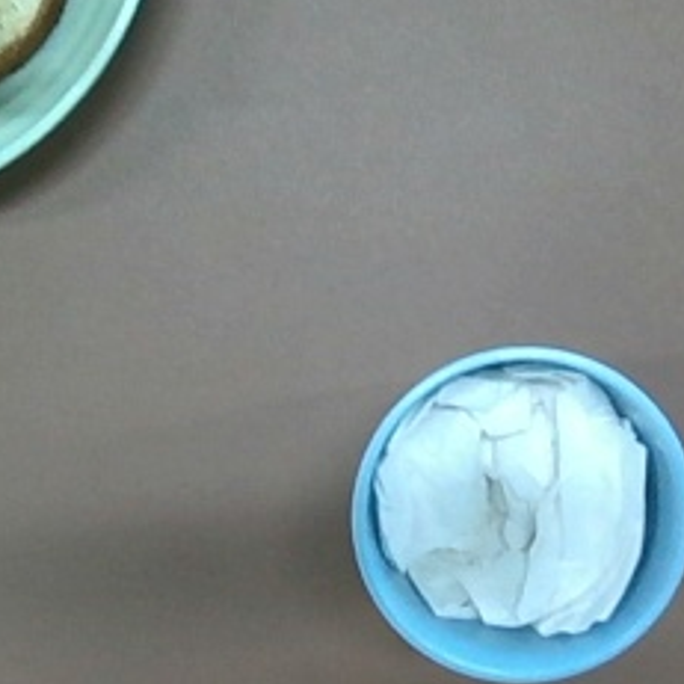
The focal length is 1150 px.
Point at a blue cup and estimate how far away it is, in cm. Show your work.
Location: (498, 655)
Endpoints: (524, 347), (524, 682)
Size in the image = 682 - 347 = 335 px
Actual size ≈ 8.1 cm
Depth = focal length · actual size / size in the image = 1150 · 8.1 / 335 = 27.8 cm
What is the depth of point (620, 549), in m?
0.282
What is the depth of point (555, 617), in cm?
28.7
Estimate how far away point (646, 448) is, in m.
0.283
